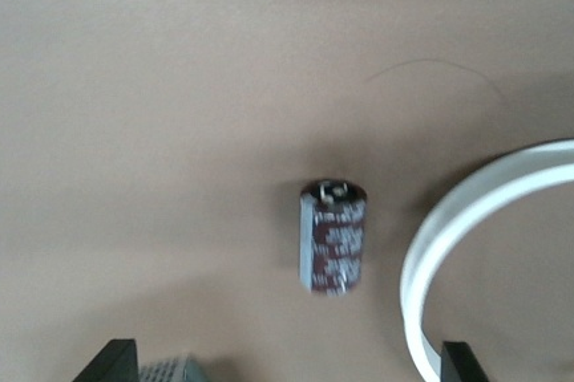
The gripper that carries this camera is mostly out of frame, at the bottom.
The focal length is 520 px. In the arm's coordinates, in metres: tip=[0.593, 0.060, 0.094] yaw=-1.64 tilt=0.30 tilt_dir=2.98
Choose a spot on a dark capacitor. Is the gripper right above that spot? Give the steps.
Dark capacitor: pixel (331, 202)
Spot straight below the gripper: (302, 250)
Error right in the image ≈ 0.013 m
Error up in the image ≈ 0.023 m
Image right, in the arm's axes = (cos(yaw), sin(yaw)) = (cos(-1.64), sin(-1.64)) = (-0.069, -0.998)
Image up, in the arm's axes = (-sin(yaw), cos(yaw)) = (0.998, -0.069)
Move = error right * image right + error up * image up = 0.013 * (-0.069, -0.998) + 0.023 * (0.998, -0.069) = (0.022, -0.015) m
New position = tip + move = (0.593, 0.060) + (0.022, -0.015) = (0.615, 0.045) m
Length of the move = sqrt(0.022^2 + (-0.015)^2) = 0.027 m
Lined up (within 0.02 m)? 0.027 >= 0.02, so no
